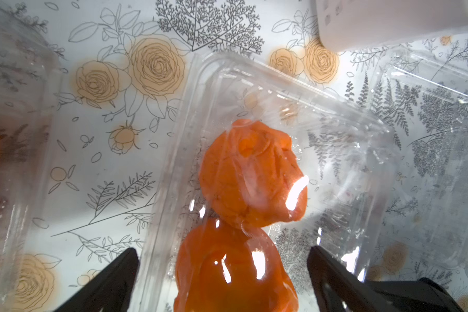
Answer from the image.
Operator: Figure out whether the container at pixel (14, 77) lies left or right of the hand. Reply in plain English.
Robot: In the photo, the container at pixel (14, 77) is found to the left of the gripper.
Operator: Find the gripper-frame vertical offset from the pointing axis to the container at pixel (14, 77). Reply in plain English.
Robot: The gripper's vertical error to the container at pixel (14, 77), expressed in its own frame, is 0.079 metres up.
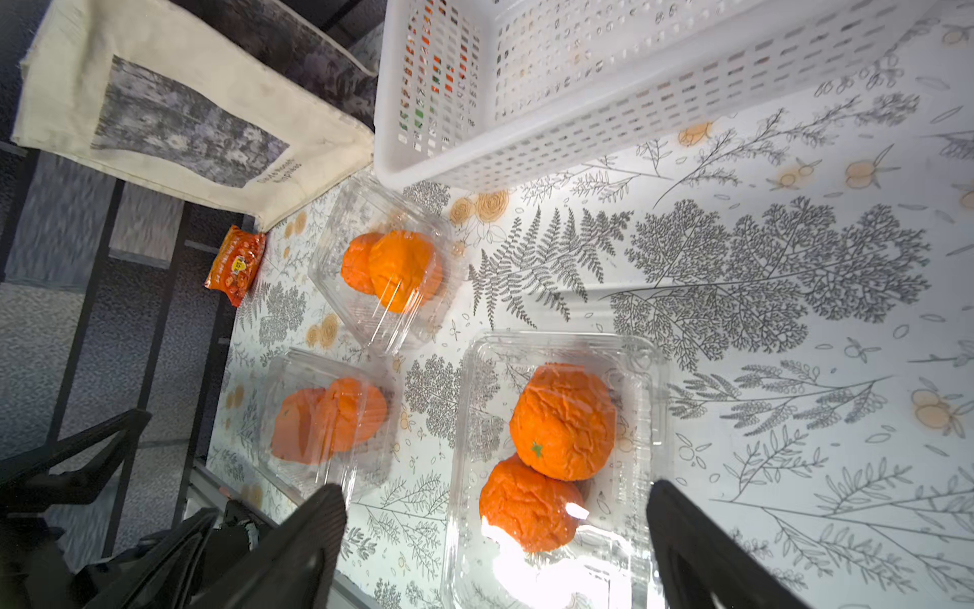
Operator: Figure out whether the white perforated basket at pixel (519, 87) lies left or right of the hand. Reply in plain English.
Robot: In the photo, the white perforated basket at pixel (519, 87) is found to the right of the gripper.
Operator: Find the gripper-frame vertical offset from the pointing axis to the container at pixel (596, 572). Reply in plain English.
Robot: The gripper's vertical error to the container at pixel (596, 572), expressed in its own frame, is 0.165 metres down.
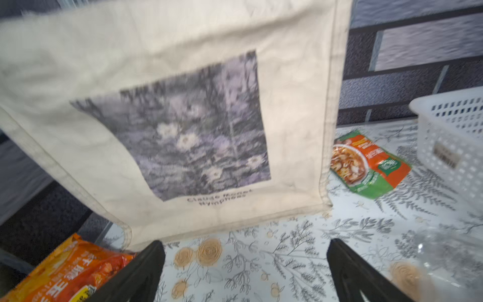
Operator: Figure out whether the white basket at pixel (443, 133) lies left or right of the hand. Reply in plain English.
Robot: In the photo, the white basket at pixel (443, 133) is found to the right of the gripper.
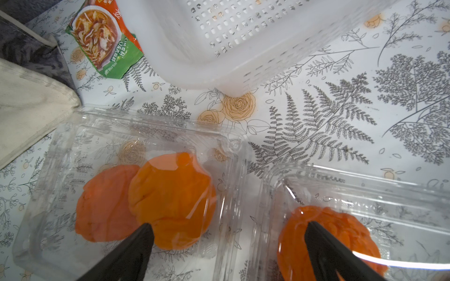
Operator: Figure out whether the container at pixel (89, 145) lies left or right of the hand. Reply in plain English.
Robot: In the photo, the container at pixel (89, 145) is found to the left of the gripper.
